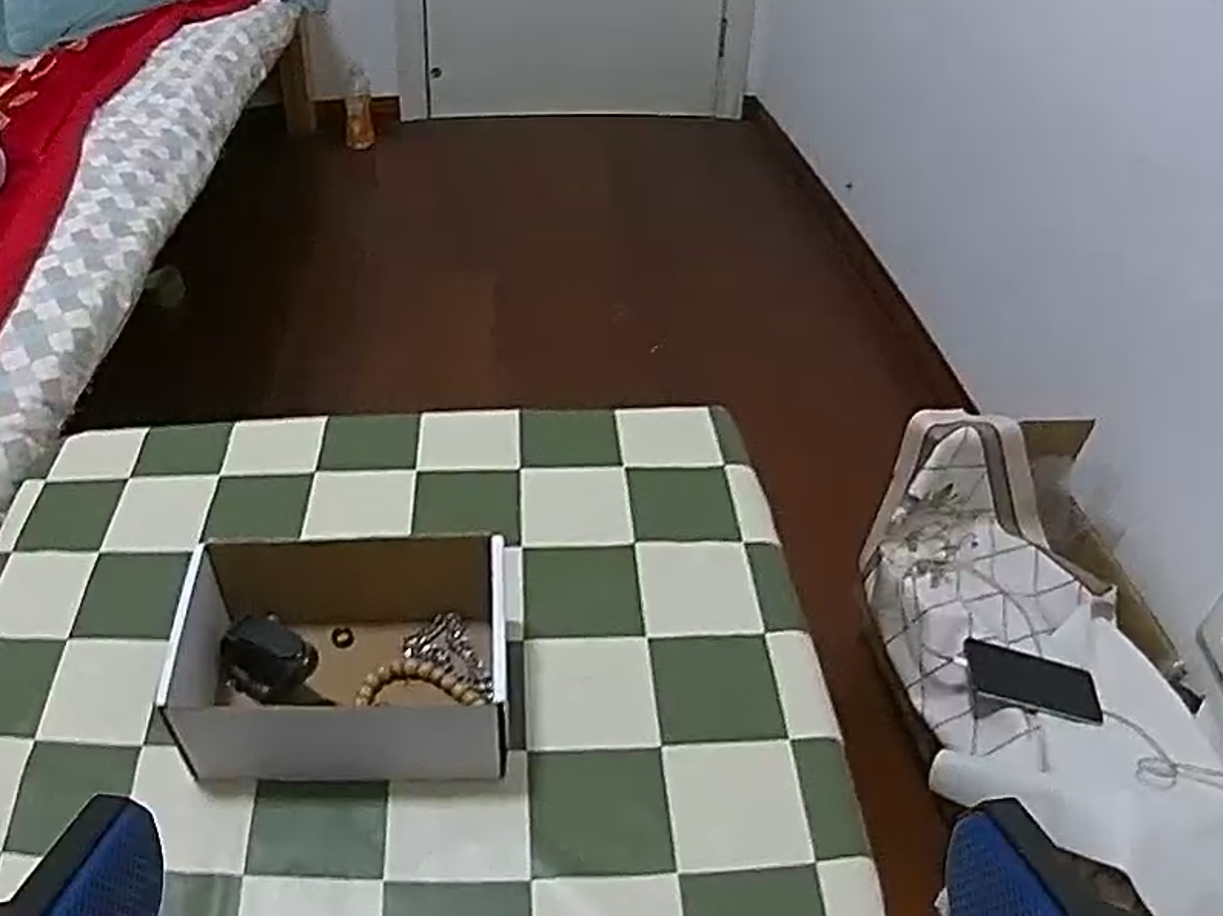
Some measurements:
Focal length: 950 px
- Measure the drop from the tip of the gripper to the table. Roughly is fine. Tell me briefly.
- The drop is 330 mm.
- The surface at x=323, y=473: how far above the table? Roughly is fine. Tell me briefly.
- Its height is 0 mm.
